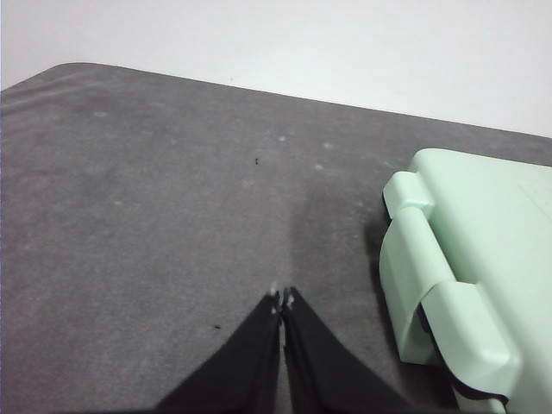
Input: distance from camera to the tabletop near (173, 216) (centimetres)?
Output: 34.6 cm
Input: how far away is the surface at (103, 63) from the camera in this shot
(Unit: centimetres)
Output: 67.3 cm
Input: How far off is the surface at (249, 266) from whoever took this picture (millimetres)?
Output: 309 mm
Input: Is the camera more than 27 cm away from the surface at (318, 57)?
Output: yes
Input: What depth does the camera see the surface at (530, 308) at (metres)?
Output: 0.184 m
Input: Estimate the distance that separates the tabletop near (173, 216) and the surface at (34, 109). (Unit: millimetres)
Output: 277 mm
